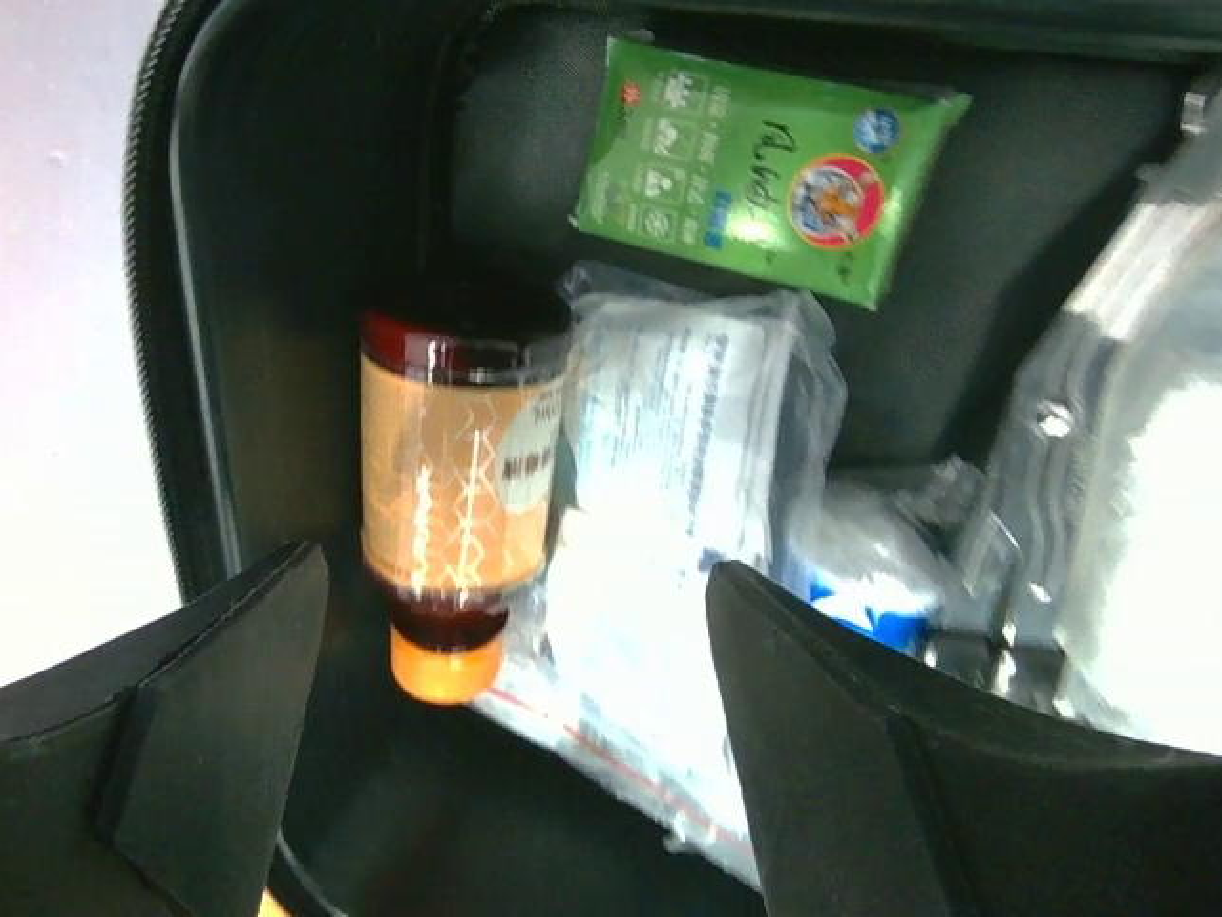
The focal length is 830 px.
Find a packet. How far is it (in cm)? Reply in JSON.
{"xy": [757, 167], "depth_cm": 13.7}
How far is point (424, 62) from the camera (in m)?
0.16
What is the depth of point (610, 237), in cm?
15.4
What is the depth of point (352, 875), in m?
0.21
